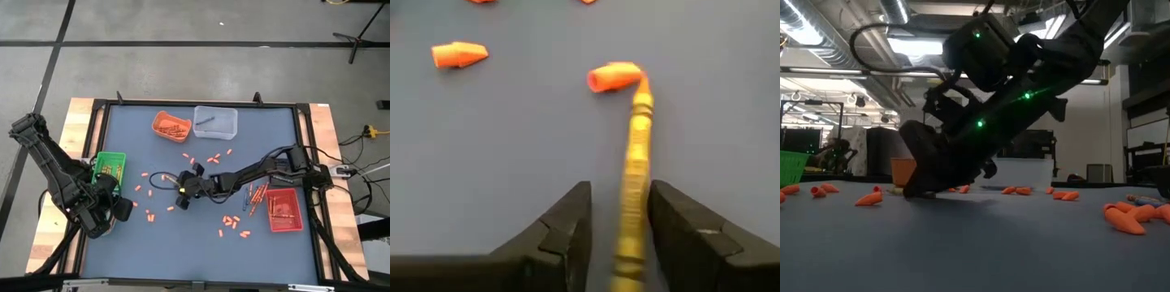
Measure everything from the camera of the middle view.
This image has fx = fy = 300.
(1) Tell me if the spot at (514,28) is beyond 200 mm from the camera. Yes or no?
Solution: No.
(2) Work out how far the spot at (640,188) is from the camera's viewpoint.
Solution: 10 cm.
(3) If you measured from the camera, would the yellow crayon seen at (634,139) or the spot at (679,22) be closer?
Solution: The yellow crayon seen at (634,139).
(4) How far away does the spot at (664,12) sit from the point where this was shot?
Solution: 15 cm.
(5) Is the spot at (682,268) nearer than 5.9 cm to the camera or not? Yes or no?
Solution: No.
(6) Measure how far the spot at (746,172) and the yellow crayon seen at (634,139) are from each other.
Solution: 4 cm.
